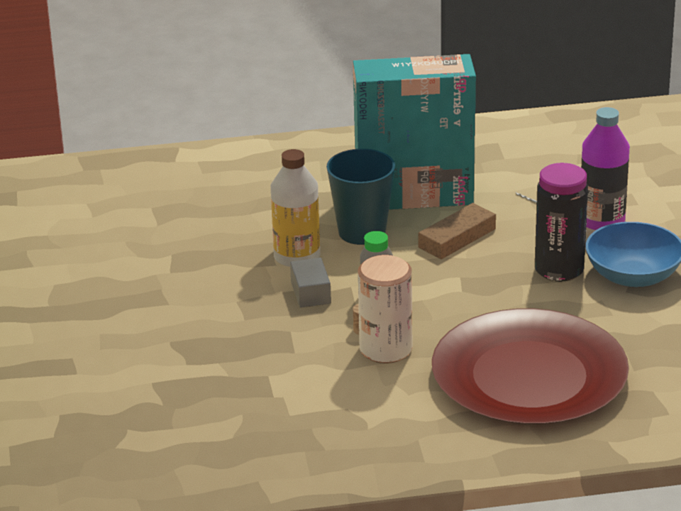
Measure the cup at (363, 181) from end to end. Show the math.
Real size ≈ 11.6 cm
Opposite edges: (357, 148), (372, 231)
Size in pixels = √((372 − 357)² + (231 − 148)²) = 84 px
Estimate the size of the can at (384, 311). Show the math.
Real size ≈ 13.3 cm
Opposite edges: (384, 255), (384, 363)
Size in pixels = 363 − 255 = 108 px
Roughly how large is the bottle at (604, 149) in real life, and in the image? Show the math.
Real size ≈ 16.6 cm
Opposite edges: (601, 226), (607, 107)
Size in pixels = √((607 − 601)² + (226 − 107)²) = 119 px
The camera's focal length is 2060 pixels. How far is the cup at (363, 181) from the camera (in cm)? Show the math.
Distance = focal length × real size ÷ size in pixels = 2060 × 11.6 ÷ 84 = 284.5 cm
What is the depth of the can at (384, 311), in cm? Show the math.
Distance = focal length × real size ÷ size in pixels = 2060 × 13.3 ÷ 108 = 253.7 cm
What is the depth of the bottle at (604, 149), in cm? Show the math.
Distance = focal length × real size ÷ size in pixels = 2060 × 16.6 ÷ 119 = 287.4 cm
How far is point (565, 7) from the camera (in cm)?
424.8
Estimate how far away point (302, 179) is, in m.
2.686
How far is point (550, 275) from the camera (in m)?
2.688
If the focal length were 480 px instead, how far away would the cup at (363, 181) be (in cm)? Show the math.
Distance = focal length × real size ÷ size in pixels = 480 × 11.6 ÷ 84 = 66.3 cm
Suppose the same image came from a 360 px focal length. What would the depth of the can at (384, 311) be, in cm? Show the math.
Distance = focal length × real size ÷ size in pixels = 360 × 13.3 ÷ 108 = 44.3 cm
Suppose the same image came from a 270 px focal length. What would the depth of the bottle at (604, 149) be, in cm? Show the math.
Distance = focal length × real size ÷ size in pixels = 270 × 16.6 ÷ 119 = 37.7 cm
